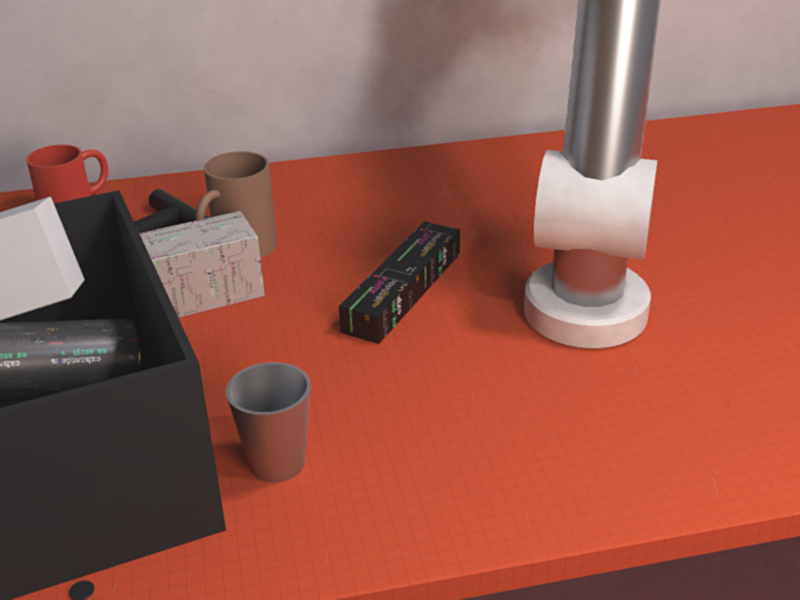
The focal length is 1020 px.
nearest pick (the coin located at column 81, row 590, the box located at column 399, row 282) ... The coin
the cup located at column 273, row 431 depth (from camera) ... 33 in
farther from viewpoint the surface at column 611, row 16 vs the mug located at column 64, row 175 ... The mug located at column 64, row 175
